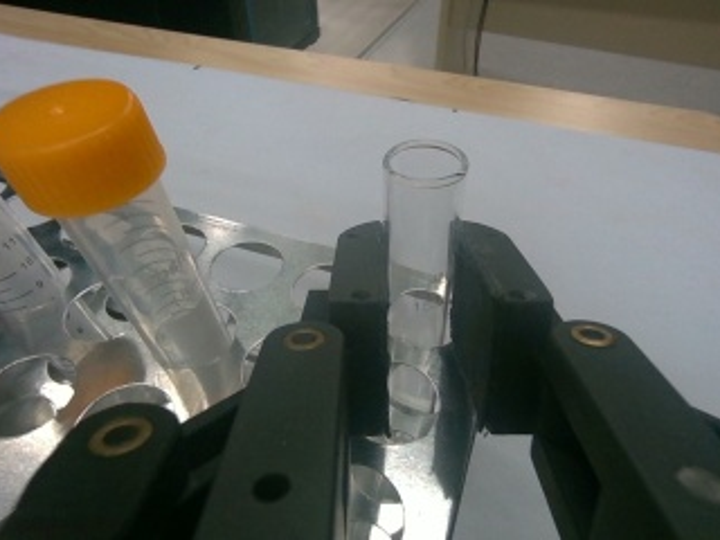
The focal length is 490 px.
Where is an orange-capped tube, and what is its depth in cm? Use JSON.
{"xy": [75, 149], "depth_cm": 6.4}
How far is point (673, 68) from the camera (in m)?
2.06
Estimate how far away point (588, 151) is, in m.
0.30
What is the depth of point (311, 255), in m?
0.13
